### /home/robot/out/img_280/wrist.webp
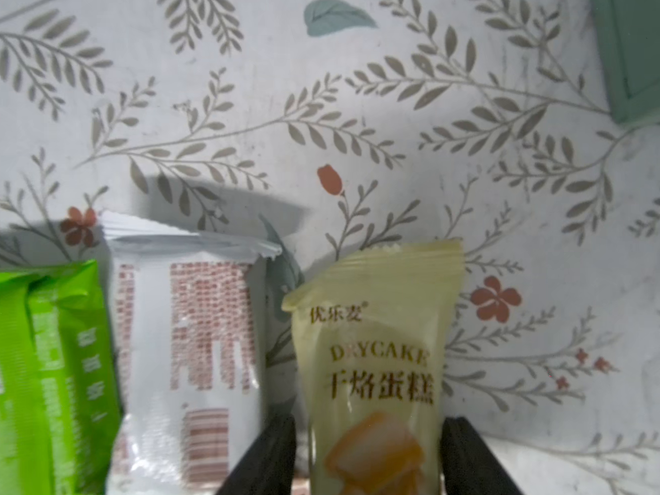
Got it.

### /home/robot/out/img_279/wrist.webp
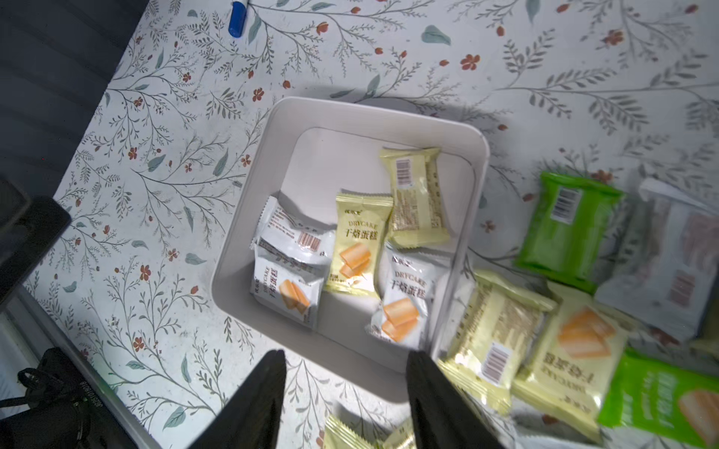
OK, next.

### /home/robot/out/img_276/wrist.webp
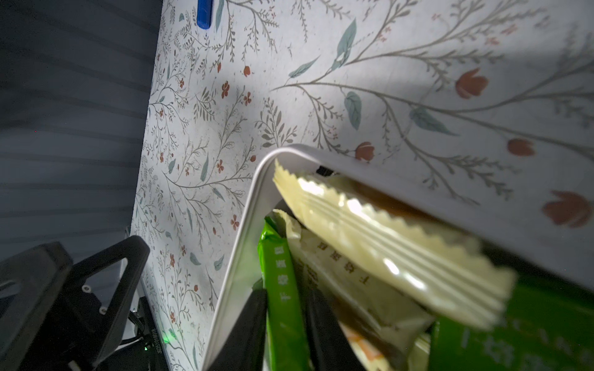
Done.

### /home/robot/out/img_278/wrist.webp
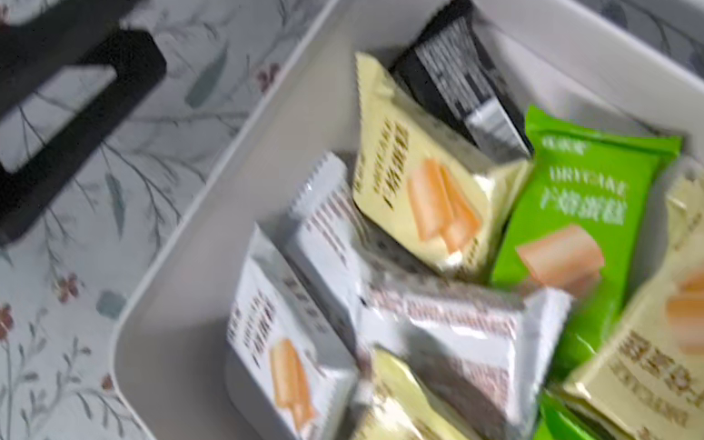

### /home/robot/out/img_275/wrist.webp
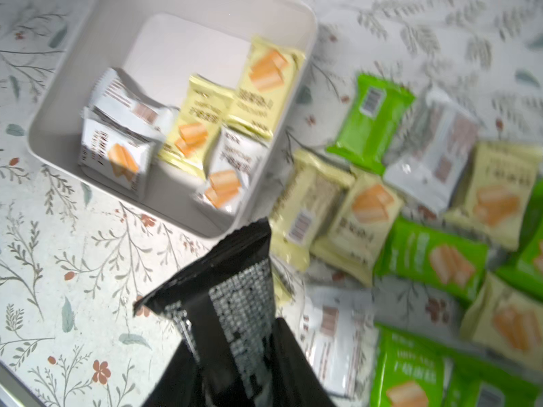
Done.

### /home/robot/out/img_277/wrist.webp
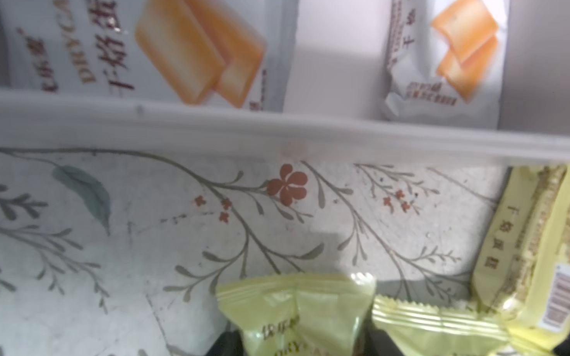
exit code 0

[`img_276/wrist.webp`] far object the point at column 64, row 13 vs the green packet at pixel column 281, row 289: The point at column 64, row 13
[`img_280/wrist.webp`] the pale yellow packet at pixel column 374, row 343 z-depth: 3.6 inches
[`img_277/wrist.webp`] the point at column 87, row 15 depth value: 2.7 inches
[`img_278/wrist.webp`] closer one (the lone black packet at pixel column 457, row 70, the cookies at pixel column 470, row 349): The cookies
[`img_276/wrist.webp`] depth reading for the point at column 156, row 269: 14.6 inches
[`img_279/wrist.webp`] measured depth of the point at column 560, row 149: 8.2 inches
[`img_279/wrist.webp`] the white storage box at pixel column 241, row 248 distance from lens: 9.6 inches
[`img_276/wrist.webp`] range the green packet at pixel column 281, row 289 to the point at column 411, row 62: 4.9 inches
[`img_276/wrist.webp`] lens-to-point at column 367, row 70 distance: 5.0 inches
